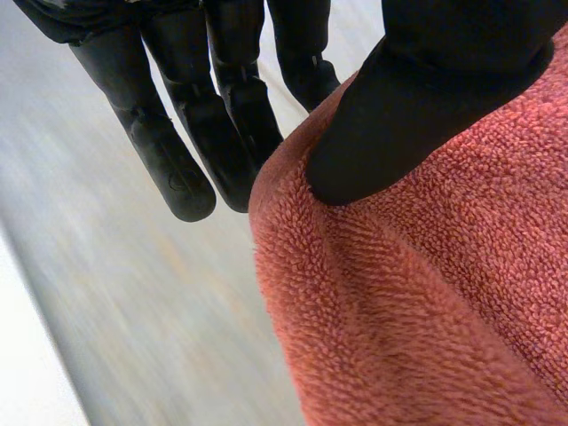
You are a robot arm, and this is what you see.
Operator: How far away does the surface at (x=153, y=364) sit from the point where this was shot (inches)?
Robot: 20.9
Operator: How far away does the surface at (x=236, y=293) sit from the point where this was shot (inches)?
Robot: 21.8
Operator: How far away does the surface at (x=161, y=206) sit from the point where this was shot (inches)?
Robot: 23.8
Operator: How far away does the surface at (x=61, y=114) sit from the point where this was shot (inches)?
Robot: 26.5
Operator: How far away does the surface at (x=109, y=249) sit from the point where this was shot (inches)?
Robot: 23.1
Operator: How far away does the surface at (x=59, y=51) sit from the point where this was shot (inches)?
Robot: 28.1
